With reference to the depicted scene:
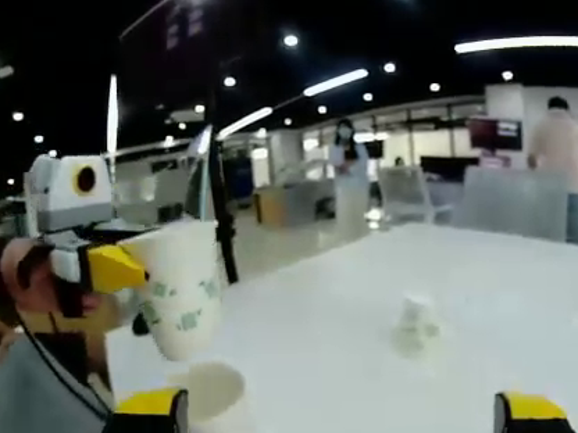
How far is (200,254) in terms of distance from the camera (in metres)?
0.172

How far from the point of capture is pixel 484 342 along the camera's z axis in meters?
0.328

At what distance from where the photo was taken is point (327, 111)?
6.085 m

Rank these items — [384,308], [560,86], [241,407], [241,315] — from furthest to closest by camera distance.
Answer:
1. [560,86]
2. [241,315]
3. [384,308]
4. [241,407]

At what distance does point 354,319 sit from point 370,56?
4570 millimetres

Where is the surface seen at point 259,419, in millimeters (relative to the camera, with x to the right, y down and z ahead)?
(-42, 222, 271)

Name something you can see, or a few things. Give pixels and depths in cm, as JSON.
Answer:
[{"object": "long white table", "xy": [461, 386], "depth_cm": 25.8}]

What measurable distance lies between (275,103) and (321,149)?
141.9cm

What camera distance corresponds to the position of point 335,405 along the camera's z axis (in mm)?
278

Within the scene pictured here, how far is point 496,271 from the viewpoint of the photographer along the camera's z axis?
56.5cm

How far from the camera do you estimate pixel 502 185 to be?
2.972 feet

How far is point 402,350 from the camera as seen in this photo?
1.179ft

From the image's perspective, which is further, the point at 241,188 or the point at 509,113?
the point at 241,188

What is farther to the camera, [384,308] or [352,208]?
[352,208]

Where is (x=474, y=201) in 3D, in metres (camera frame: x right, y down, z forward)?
(0.721, -0.083, 1.000)

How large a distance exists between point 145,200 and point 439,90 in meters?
6.347

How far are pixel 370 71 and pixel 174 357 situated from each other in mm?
5217

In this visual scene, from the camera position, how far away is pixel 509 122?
2.279m
